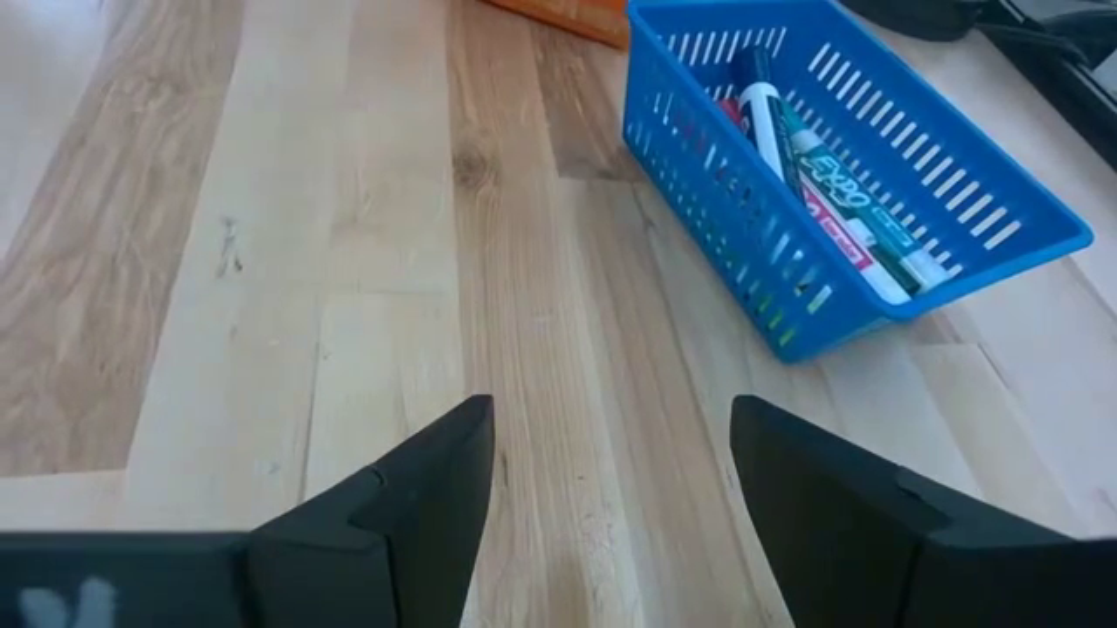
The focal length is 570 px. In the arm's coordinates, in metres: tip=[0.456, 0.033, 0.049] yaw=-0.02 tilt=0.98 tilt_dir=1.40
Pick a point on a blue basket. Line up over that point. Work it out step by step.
Blue basket: at (990, 224)
Going straight down, the gripper lands at: (550, 507)
Offset right in the image ≈ 0.163 m
Offset up in the image ≈ 0.107 m
Image right, in the arm's axes = (cos(yaw), sin(yaw)) = (cos(-0.02), sin(-0.02)) = (1.000, -0.020)
Image up, in the arm's axes = (-sin(yaw), cos(yaw)) = (0.020, 1.000)
Move = offset right · image right + offset up · image up = 0.163 · (1.000, -0.020) + 0.107 · (0.020, 1.000) = (0.165, 0.104) m
Goal = tip + move = (0.456, 0.033) + (0.165, 0.104) = (0.621, 0.137) m
Length of the move = √(0.165² + 0.104²) = 0.195 m
Lined up before moving (within 0.02 m)? 0.195 ≥ 0.02, so no
